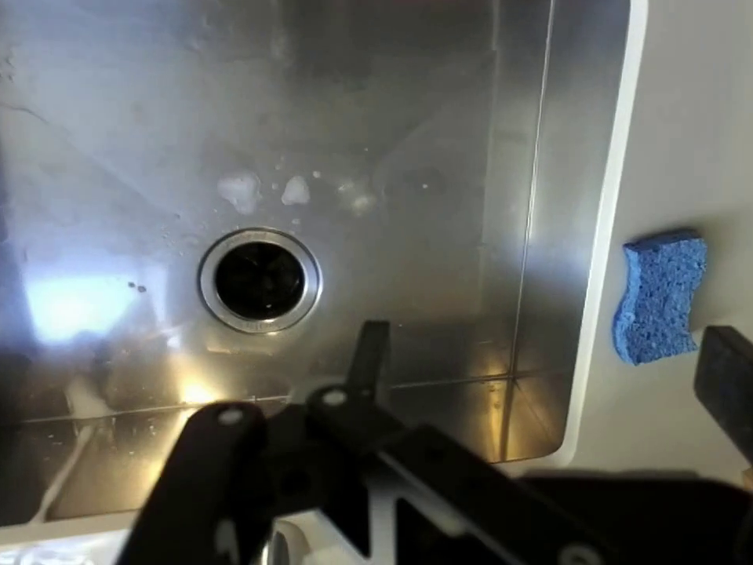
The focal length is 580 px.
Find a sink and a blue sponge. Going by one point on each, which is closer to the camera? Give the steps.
Sink: at (398, 94), depth ≈ 53.9 cm
Blue sponge: at (663, 299), depth ≈ 45.1 cm
Compare the depths: 45.1 < 53.9
Closer to the camera: blue sponge
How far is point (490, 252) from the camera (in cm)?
62.8
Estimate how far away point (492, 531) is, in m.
0.073
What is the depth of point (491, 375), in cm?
69.4
